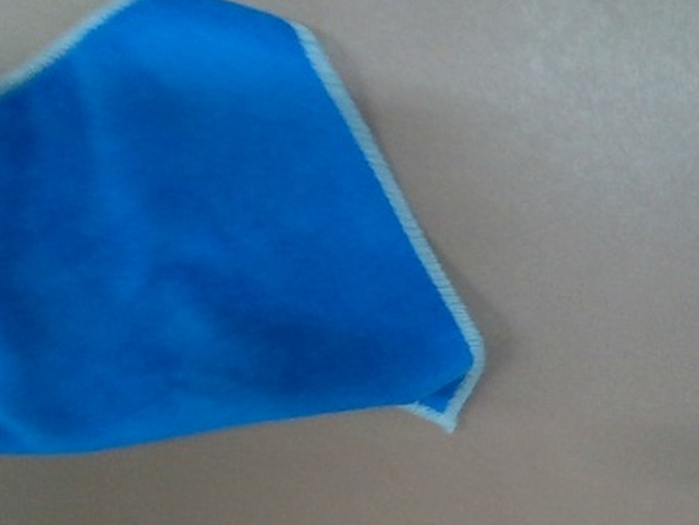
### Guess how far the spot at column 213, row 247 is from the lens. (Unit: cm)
Approximately 32.6 centimetres

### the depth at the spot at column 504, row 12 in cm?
Approximately 29.7 centimetres

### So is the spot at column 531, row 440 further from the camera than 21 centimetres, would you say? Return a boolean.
True

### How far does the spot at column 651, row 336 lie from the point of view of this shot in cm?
Approximately 31.3 centimetres

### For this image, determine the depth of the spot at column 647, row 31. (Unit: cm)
Approximately 29.1 centimetres

